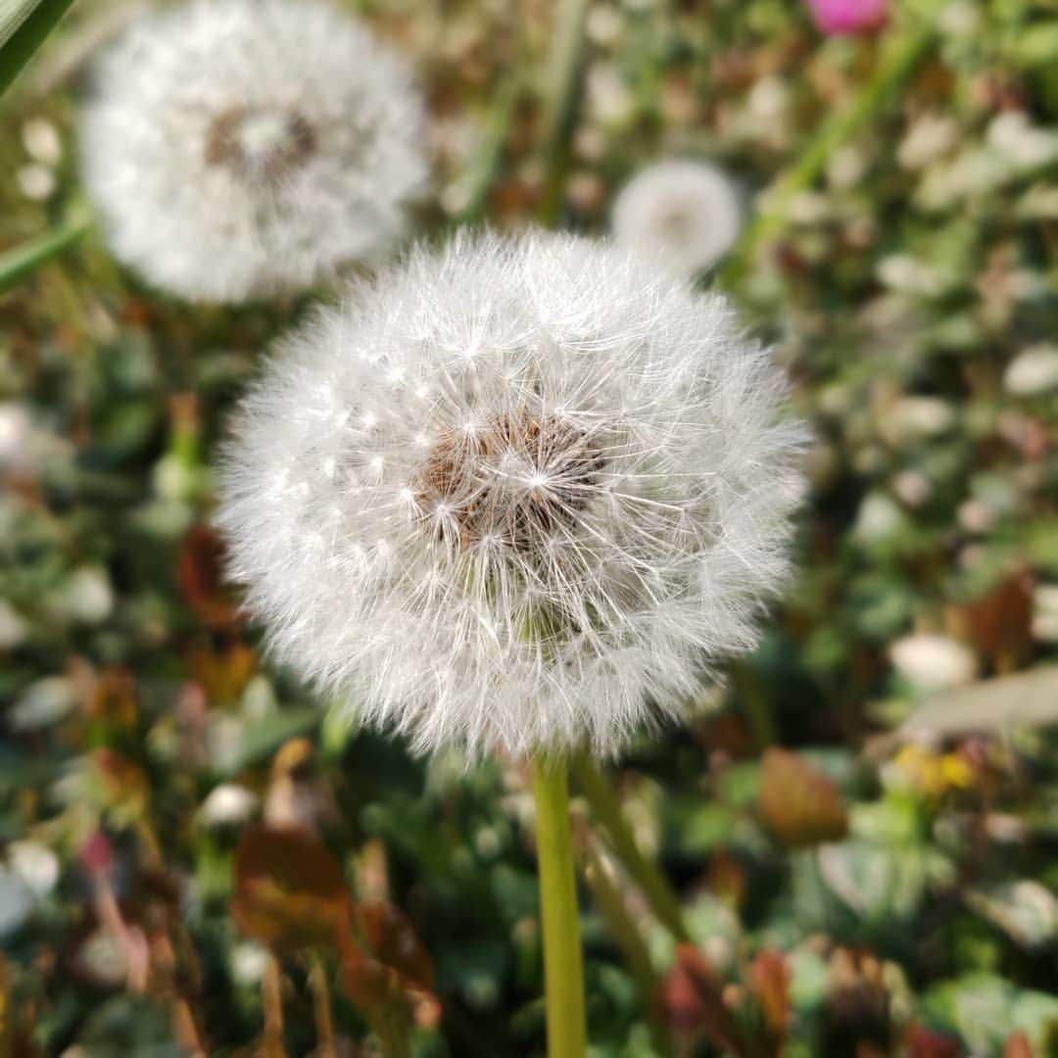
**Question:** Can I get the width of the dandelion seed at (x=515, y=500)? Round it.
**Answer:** The width across the dandelion seed at (x=515, y=500) works out to 0.05 meters.

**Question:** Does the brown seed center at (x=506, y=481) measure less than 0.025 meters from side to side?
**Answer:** Yes.

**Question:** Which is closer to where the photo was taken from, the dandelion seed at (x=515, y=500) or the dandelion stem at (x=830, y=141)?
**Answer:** Weighing the dandelion seed at (x=515, y=500) against the dandelion stem at (x=830, y=141) for camera distance, the nearer is the dandelion seed.

